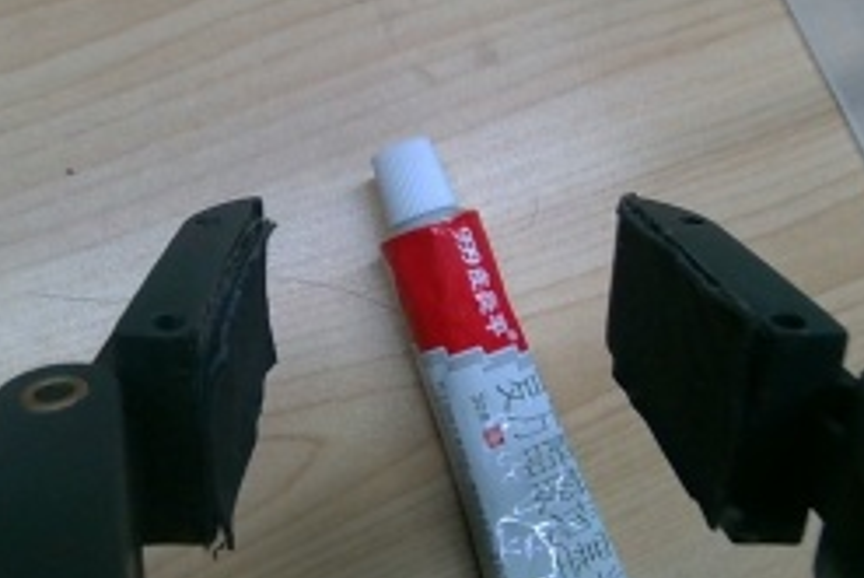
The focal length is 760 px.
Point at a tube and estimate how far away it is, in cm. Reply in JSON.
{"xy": [477, 408], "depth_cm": 14.6}
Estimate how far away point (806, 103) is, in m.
0.189
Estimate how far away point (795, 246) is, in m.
0.179
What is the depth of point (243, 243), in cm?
9.1
